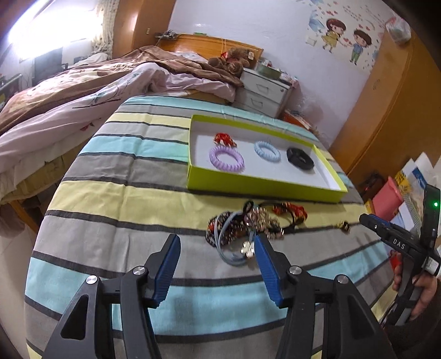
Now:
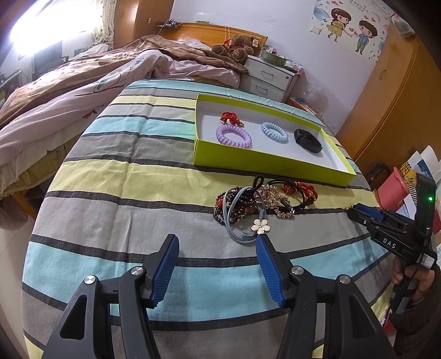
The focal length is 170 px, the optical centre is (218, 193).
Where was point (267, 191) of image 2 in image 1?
[257, 214]
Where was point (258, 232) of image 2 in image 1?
[247, 254]
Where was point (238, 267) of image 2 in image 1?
[229, 286]
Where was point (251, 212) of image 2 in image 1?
[241, 235]
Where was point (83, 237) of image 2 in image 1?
[84, 257]
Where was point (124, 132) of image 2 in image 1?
[121, 153]
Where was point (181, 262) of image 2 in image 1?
[176, 282]
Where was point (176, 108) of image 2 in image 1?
[171, 128]
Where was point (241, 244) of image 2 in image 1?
[232, 265]
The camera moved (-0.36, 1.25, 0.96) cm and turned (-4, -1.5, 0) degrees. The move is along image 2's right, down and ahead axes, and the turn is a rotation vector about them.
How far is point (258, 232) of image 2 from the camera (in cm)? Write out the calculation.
Same point in image 1: (247, 254)
Lens distortion: small
With the camera's turn undone = (247, 254) rotated by (4, 1.5, 0) degrees = (251, 241)
Parallax in y = 241 - 232 = 9 px, too small to triangulate
Depth by eye ≈ 14.1 cm
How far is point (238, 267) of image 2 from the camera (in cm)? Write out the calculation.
Same point in image 1: (229, 286)
Lens distortion: too large to triangulate
Depth by eye ≈ 13.0 cm
